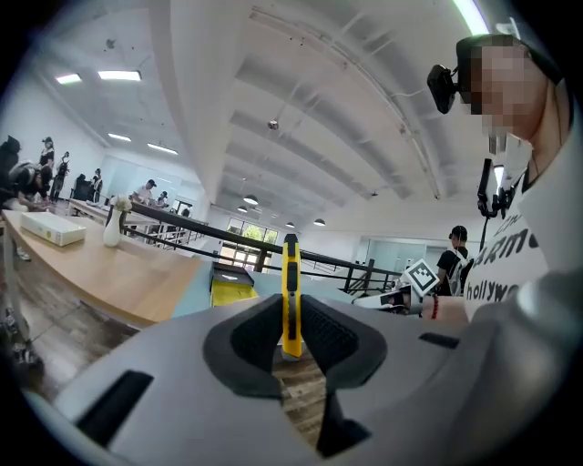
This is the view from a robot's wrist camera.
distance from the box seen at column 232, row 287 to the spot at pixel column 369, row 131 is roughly 3.50m
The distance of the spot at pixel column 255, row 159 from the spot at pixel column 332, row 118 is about 2.74m.
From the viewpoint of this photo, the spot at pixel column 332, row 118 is 2.30m away.
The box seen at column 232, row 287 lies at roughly 0.61m from the camera.
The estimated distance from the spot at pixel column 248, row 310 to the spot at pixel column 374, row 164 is 4.13m.
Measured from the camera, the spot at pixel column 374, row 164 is 3.07m away.
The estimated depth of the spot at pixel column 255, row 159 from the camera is 4.14m.
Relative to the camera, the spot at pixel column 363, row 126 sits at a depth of 2.24m.
